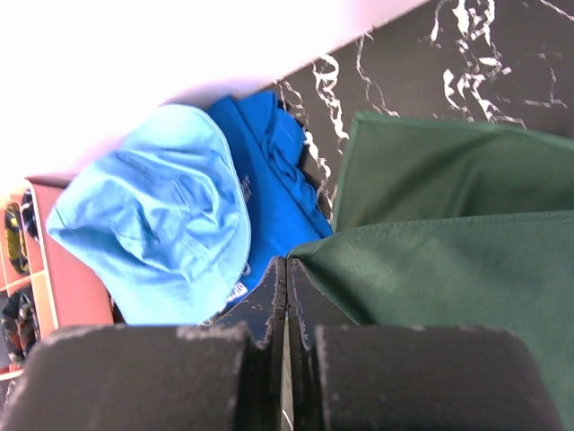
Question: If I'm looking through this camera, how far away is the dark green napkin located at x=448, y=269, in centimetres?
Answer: 18.1 centimeters

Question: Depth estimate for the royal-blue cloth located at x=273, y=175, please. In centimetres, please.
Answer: 34.5 centimeters

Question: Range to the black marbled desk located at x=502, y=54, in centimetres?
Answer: 29.1 centimeters

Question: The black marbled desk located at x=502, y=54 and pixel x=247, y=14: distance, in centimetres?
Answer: 21.4 centimeters

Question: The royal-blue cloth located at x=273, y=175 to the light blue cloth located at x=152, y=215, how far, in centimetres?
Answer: 13.6 centimeters

